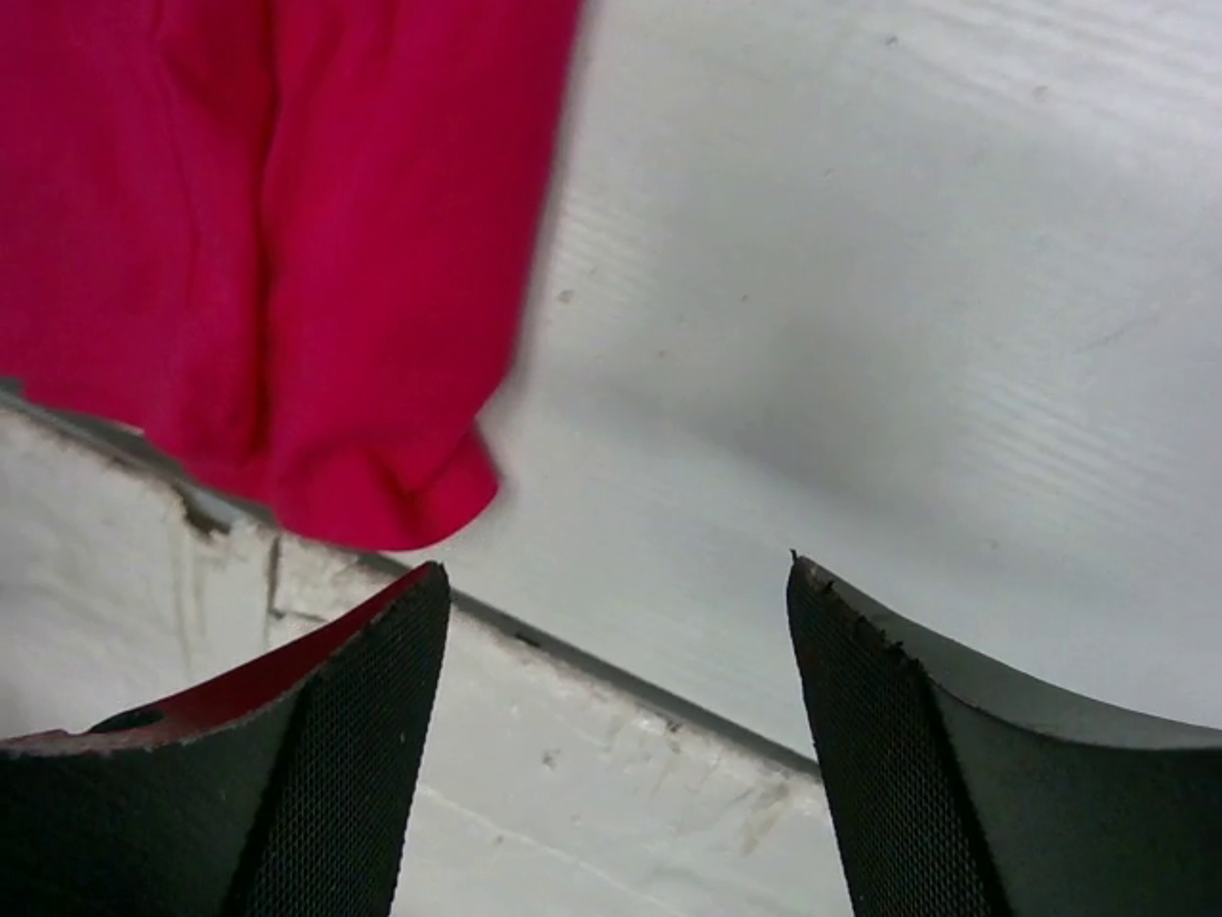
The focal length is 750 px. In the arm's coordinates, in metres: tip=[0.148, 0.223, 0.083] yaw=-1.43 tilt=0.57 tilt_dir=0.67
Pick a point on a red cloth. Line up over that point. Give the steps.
Red cloth: at (270, 205)
Where the gripper would land: (702, 437)
Offset right in the picture: about -0.115 m
Offset up in the picture: about 0.063 m
Picture right, in the arm's axes = (cos(yaw), sin(yaw)) = (cos(-1.43), sin(-1.43)) = (0.140, -0.990)
Picture up, in the arm's axes = (-sin(yaw), cos(yaw)) = (0.990, 0.140)
Move = offset right * picture right + offset up * picture up = -0.115 * (0.140, -0.990) + 0.063 * (0.990, 0.140) = (0.046, 0.123) m
Target = tip + move = (0.148, 0.223) + (0.046, 0.123) = (0.194, 0.346) m
Distance to move = sqrt(0.046^2 + 0.123^2) = 0.131 m
Lined up before the move (within 0.02 m)? 0.131 >= 0.02, so no
